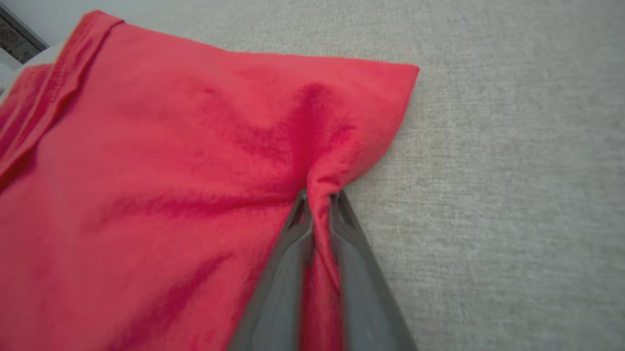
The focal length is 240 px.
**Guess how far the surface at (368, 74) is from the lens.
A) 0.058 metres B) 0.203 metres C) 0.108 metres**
C)

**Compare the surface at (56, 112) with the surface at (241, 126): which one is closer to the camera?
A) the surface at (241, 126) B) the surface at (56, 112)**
A)

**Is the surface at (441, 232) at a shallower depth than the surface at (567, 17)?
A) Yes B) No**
A)

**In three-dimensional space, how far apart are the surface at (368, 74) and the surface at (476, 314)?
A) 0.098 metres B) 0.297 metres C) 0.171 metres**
A)

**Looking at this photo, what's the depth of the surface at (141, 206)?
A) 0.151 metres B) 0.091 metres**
B)

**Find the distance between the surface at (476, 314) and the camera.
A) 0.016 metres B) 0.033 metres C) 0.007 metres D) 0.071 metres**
D)

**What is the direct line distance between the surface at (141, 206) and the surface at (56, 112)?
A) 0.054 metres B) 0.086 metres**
B)

